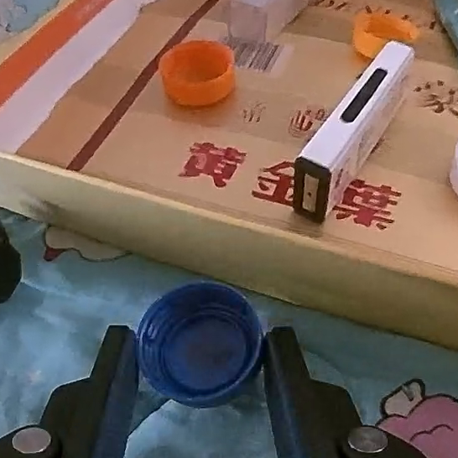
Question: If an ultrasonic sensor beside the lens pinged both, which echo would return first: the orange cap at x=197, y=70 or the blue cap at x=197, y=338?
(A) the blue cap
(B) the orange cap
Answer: A

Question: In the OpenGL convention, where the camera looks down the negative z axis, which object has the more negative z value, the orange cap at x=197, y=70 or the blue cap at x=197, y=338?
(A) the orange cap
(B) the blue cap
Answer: A

